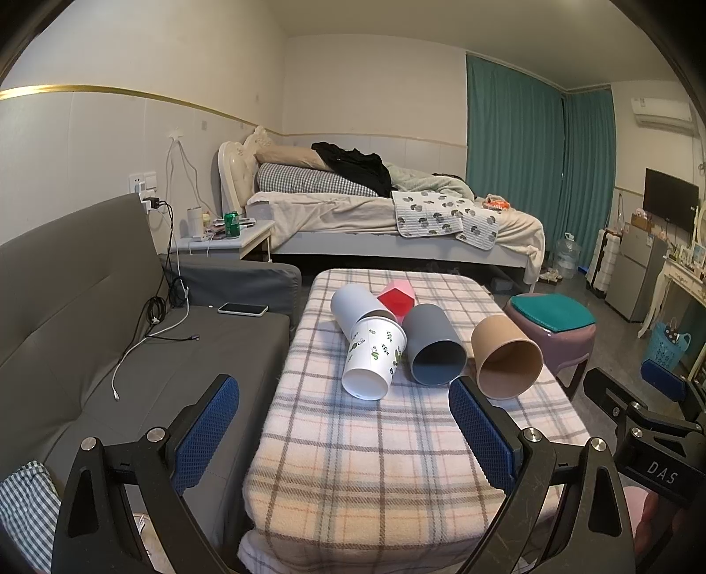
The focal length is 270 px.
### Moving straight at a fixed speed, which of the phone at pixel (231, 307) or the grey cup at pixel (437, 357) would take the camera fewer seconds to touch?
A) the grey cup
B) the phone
A) the grey cup

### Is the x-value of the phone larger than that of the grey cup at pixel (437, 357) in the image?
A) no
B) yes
A) no

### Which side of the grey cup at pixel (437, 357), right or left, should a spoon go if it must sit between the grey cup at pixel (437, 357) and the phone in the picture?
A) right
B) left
B) left

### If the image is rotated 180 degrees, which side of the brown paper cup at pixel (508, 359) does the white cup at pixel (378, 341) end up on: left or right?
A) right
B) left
A) right

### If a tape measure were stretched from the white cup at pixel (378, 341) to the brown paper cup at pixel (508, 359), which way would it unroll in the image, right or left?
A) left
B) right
B) right

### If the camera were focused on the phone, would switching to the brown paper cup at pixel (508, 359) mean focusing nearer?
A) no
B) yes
B) yes

